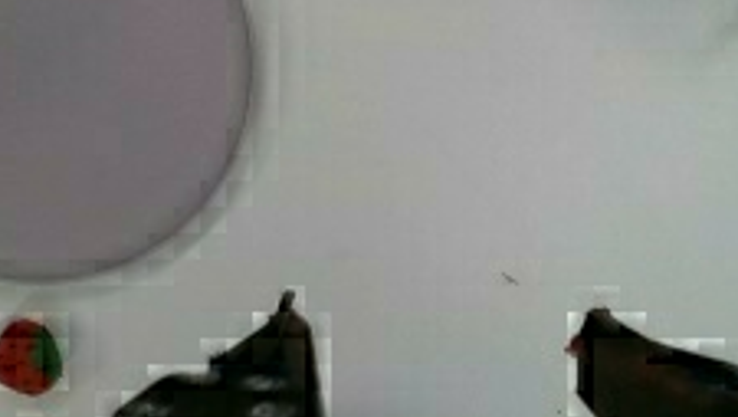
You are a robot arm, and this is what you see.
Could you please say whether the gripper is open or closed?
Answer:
The gripper is open.
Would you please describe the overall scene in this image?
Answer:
The view looks onto a plain, pale surface with part of a round, grey-lilac item resembling a plate at the upper left. A small red and green object that looks like a strawberry sits near the lower left corner. Two dark gripper fingers reach in from the bottom edge.
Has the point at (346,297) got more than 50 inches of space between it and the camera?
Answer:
Nope
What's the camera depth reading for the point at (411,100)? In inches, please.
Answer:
That's 21.7 inches.
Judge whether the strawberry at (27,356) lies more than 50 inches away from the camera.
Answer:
Nope
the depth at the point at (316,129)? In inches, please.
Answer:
21.4 inches.
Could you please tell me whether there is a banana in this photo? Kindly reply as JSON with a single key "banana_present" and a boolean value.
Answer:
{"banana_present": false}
